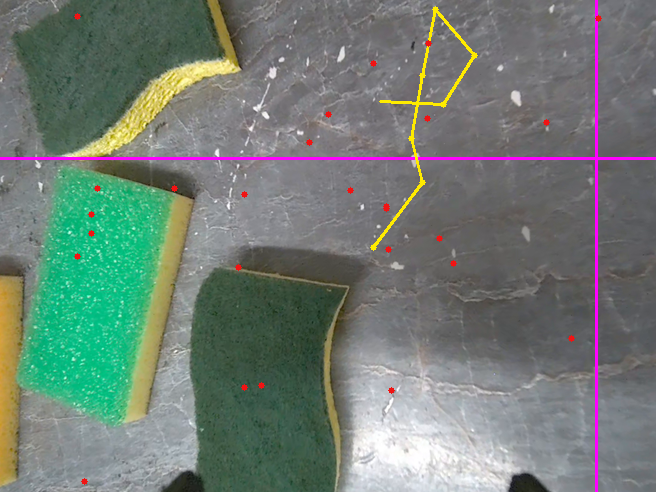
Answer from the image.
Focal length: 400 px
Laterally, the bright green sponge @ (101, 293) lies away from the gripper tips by 12.9 centimetres to the left.
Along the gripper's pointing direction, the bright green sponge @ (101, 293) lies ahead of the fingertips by 11.7 centimetres.
